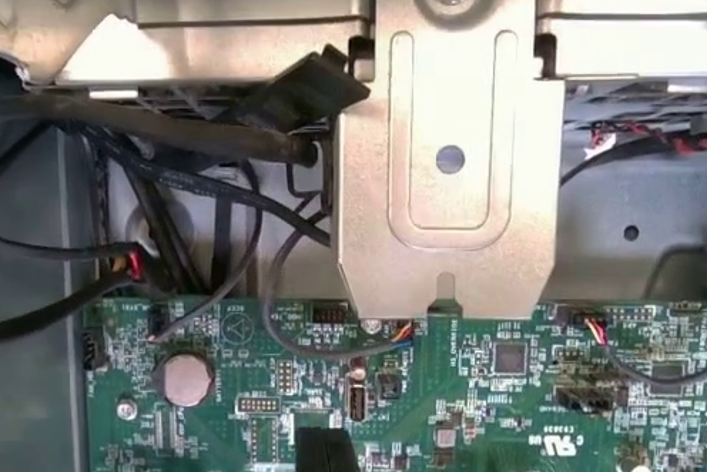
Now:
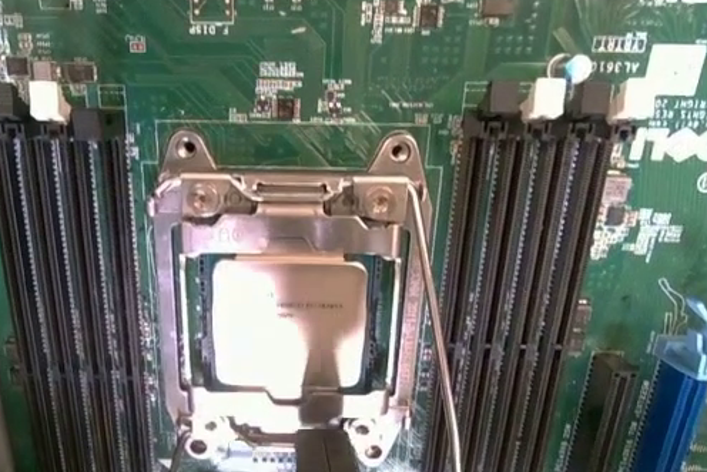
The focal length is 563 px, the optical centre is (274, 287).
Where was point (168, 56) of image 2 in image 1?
out of view
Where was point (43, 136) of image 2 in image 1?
out of view
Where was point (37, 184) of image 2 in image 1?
out of view
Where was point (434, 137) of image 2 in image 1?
out of view
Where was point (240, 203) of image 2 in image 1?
out of view
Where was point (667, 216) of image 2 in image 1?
out of view
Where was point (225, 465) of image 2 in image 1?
out of view
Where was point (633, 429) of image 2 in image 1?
out of view
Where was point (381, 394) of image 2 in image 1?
out of view
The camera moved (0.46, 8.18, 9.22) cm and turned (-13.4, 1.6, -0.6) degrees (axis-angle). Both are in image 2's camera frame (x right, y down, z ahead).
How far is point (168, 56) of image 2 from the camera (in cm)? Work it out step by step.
Match in image 1: out of view, so can't triangulate
Estimated depth ≈ 14.0 cm
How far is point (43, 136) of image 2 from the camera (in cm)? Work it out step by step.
Match in image 1: out of view, so can't triangulate
Estimated depth ≈ 13.5 cm
